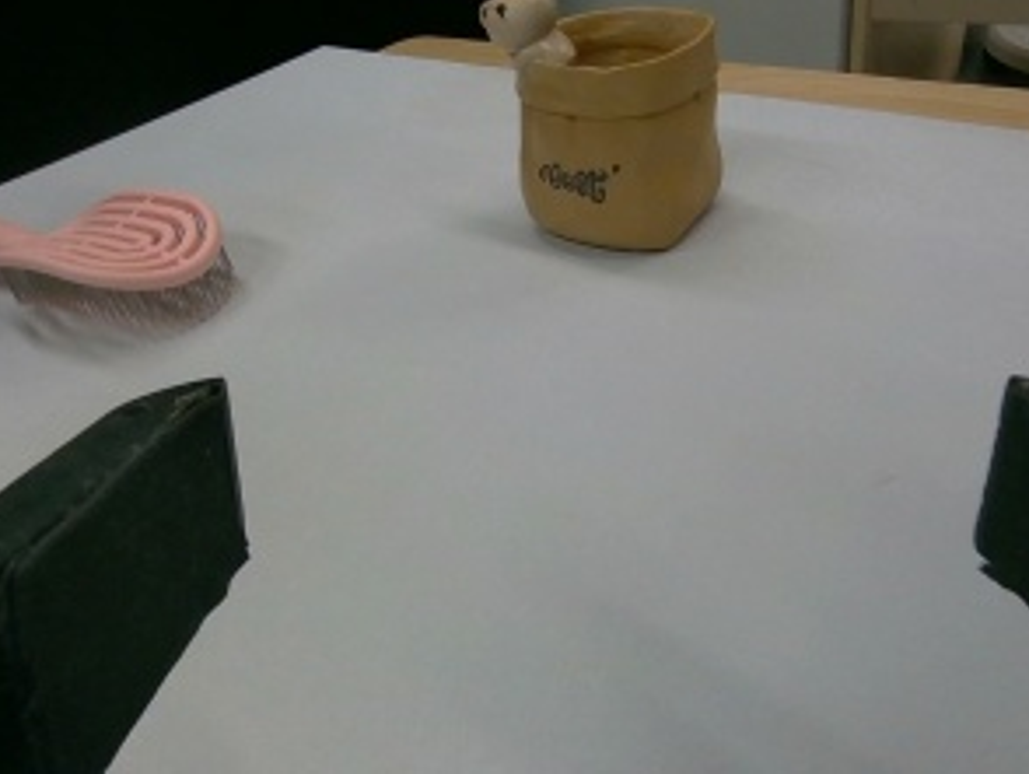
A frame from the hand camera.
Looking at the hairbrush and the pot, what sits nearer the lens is the pot.
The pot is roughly 7.5 centimeters across.
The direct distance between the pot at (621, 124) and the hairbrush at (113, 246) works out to 23.0 centimeters.
